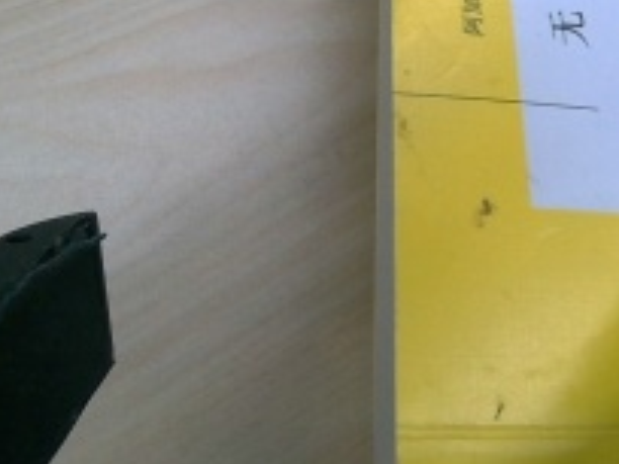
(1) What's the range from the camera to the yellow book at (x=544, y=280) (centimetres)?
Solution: 9.7cm from the camera.
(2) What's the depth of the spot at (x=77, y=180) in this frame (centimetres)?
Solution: I'd estimate 14.4cm.
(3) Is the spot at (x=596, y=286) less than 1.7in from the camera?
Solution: no
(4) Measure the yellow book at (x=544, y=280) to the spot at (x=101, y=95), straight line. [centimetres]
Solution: They're about 10.5cm apart.
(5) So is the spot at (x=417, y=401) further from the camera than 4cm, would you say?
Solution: yes
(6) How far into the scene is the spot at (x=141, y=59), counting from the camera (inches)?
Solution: It's roughly 6.1in from the lens.
